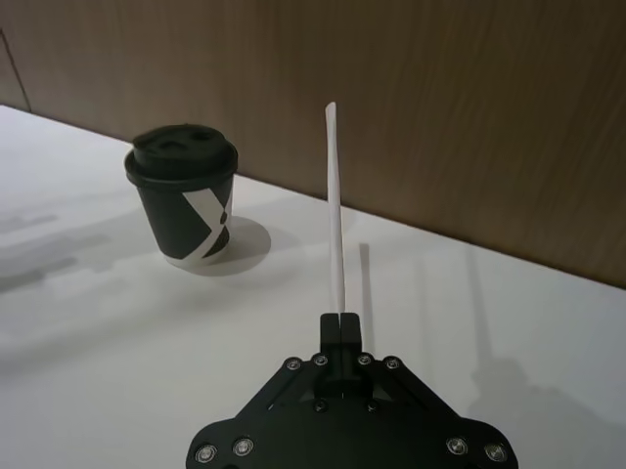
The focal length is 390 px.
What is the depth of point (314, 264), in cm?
36.6
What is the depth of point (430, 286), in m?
0.352
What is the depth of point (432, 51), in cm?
32.7
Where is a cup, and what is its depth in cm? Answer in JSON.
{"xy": [181, 166], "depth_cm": 28.4}
